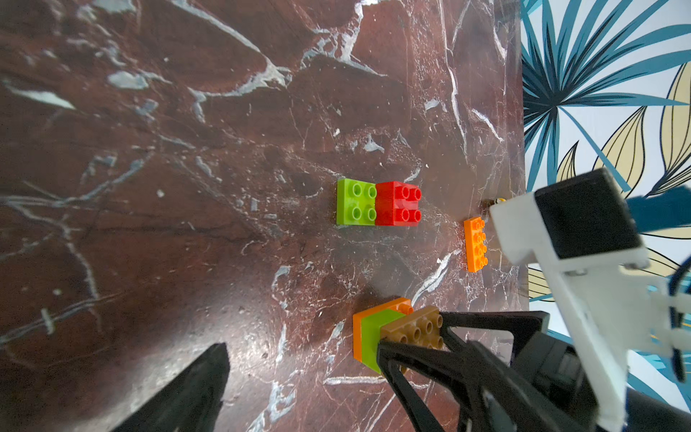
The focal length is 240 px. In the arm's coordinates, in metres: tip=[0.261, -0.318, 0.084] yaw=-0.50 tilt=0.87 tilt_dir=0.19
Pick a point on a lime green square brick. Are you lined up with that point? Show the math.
Lime green square brick: at (355, 202)
Where the gripper would land, going straight down: (267, 308)
Offset right in the picture ~ 0.063 m
Offset up in the picture ~ 0.063 m
Picture right, in the arm's axes = (cos(yaw), sin(yaw)) = (cos(-0.50), sin(-0.50)) = (0.878, -0.479)
Picture up, in the arm's axes = (-sin(yaw), cos(yaw)) = (0.479, 0.878)
Move = offset right * picture right + offset up * picture up = 0.063 * (0.878, -0.479) + 0.063 * (0.479, 0.878) = (0.085, 0.025) m
Target = tip + move = (0.261, -0.318) + (0.085, 0.025) = (0.346, -0.293) m
Length of the move = sqrt(0.085**2 + 0.025**2) = 0.089 m
Lined up (within 0.02 m)? 0.089 >= 0.02, so no
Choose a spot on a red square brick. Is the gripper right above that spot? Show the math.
Red square brick: at (398, 204)
Where the gripper would land, going straight down: (267, 308)
Offset right in the picture ~ 0.091 m
Offset up in the picture ~ 0.061 m
Picture right, in the arm's axes = (cos(yaw), sin(yaw)) = (cos(-0.50), sin(-0.50)) = (0.878, -0.479)
Picture up, in the arm's axes = (-sin(yaw), cos(yaw)) = (0.479, 0.878)
Move = offset right * picture right + offset up * picture up = 0.091 * (0.878, -0.479) + 0.061 * (0.479, 0.878) = (0.109, 0.010) m
Target = tip + move = (0.261, -0.318) + (0.109, 0.010) = (0.370, -0.308) m
Length of the move = sqrt(0.109**2 + 0.010**2) = 0.109 m
Lined up (within 0.02 m)? 0.109 >= 0.02, so no
